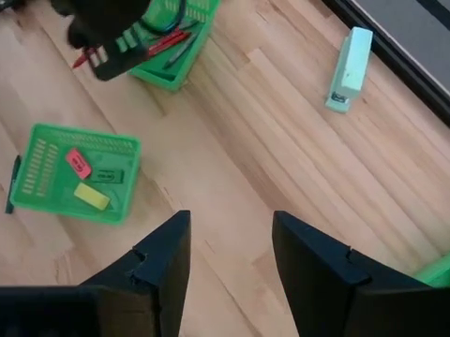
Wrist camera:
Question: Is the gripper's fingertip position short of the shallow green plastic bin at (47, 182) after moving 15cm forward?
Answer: Yes.

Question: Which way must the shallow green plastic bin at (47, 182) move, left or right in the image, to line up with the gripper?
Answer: Right.

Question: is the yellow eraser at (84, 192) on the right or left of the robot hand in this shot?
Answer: Left.

